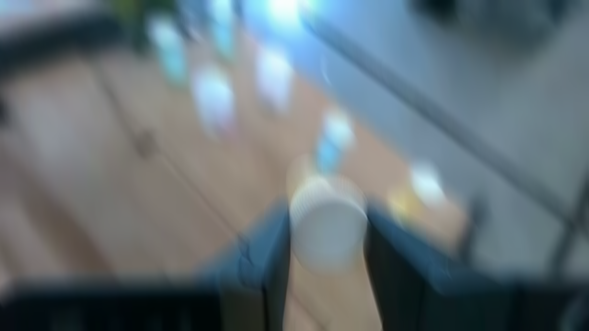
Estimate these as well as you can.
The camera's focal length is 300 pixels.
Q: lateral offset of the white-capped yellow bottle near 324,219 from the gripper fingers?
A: Left 0.3 cm
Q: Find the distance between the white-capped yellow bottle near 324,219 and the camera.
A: About 9.5 cm
